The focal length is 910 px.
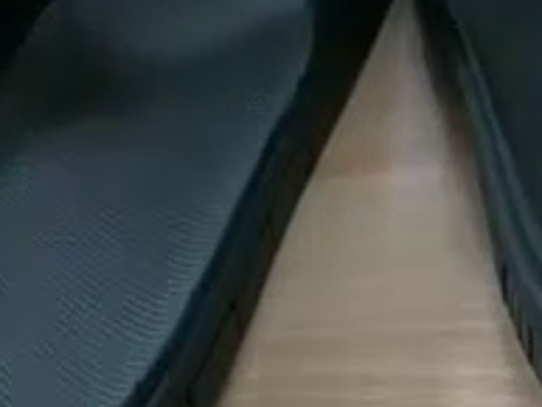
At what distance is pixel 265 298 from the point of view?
20.8 cm

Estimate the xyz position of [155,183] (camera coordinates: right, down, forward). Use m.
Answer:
(-0.027, -0.005, 0.215)

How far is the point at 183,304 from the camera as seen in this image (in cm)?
18.2

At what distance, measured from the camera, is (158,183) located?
0.214 meters

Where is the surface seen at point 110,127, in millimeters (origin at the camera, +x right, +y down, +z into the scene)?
(-41, -20, 236)

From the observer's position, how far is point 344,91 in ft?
0.835

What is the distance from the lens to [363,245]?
0.215 metres

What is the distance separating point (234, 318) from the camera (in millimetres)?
192

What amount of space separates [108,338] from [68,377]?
1.2 cm

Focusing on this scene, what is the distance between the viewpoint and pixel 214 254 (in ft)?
0.633

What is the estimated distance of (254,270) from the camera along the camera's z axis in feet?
0.662

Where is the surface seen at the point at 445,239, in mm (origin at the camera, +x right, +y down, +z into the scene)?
(36, 9, 213)

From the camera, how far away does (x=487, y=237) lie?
212mm
